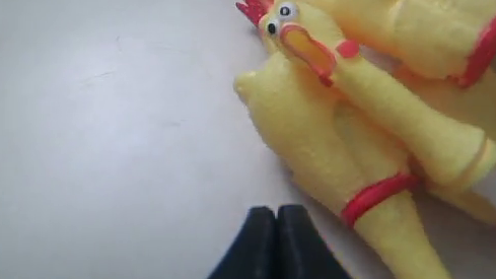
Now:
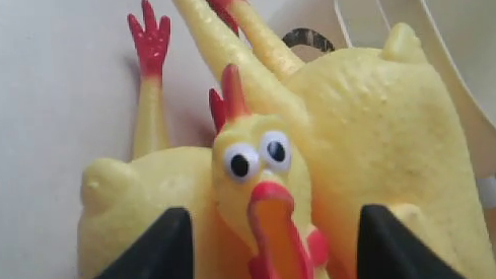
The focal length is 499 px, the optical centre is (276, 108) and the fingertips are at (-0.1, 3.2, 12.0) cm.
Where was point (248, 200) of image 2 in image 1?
[280, 40]
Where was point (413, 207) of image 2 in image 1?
out of view
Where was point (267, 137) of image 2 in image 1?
[279, 8]
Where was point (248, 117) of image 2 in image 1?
[272, 5]
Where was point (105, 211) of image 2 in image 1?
[250, 97]
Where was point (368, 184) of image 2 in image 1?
[369, 0]
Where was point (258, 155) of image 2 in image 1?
[277, 18]
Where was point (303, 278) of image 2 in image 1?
[330, 62]
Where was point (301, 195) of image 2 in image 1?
[323, 27]
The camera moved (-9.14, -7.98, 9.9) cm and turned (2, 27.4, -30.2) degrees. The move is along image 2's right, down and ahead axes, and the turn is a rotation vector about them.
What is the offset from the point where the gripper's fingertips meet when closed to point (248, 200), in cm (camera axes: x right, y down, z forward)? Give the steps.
In image 1: (280, 40)
Lens distortion: small
With the camera's turn undone = (280, 40) rotated by (-2, -27.4, 30.2) degrees = (70, -3)
Parallax in y = -3 − 200 = -203 px
Pixels from centre = -3 − 108 = -111 px
Depth = (focal length × move down − pixels from centre × move ahead) / parallax = (499 × (-7.98) − (-111) × 9.9) / (-203) = (-3982.02 − (-1098.9)) / (-203) = -2883.12 / (-203) = 14.2 cm
Right of the camera = (x − centre x) × depth / focal length = (248 − 276) × 14.2 / 499 = -0.8 cm
Down from the camera = (y − centre y) × depth / focal length = (200 − 108) × 14.2 / 499 = 2.6 cm
From the fingertips = (right, down, depth) − fingertips = (-0.8, 2.6, 14.2) − (-0.1, 3.2, 12.0) = (-0.7, -0.6, 2.2) cm
If I closed now, would that point be between the fingertips? no
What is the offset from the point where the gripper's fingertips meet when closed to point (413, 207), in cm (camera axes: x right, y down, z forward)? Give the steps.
In image 1: out of view, so can't triangulate
Estimated depth ≈ 19.0 cm
Right of the camera = (x − centre x) × depth / focal length = (413 − 276) × 19.0 / 499 = 5.2 cm
Down from the camera = (y − centre y) × depth / focal length = (207 − 108) × 19.0 / 499 = 3.8 cm
From the fingertips = (right, down, depth) − fingertips = (5.2, 3.8, 19.0) − (-0.1, 3.2, 12.0) = (5.3, 0.6, 7.0) cm
If I closed now, would that point be between the fingertips? no
